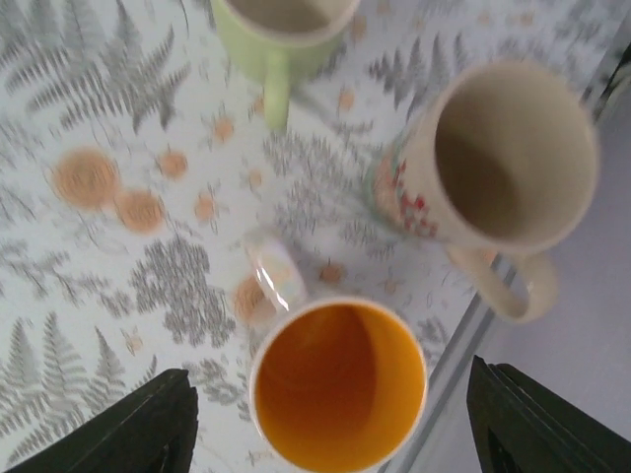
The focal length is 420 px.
Point x=284, y=179 lies at roughly 32 cm from the camera.
In the real scene, point x=433, y=381 and point x=123, y=111 are separated by 31 cm, point to point.
The camera is separated from point x=518, y=440 by 8 cm.
Seen from the camera, point x=123, y=111 lies at a depth of 30 cm.
The straight-line distance between point x=245, y=206 and point x=518, y=440 is 26 cm.
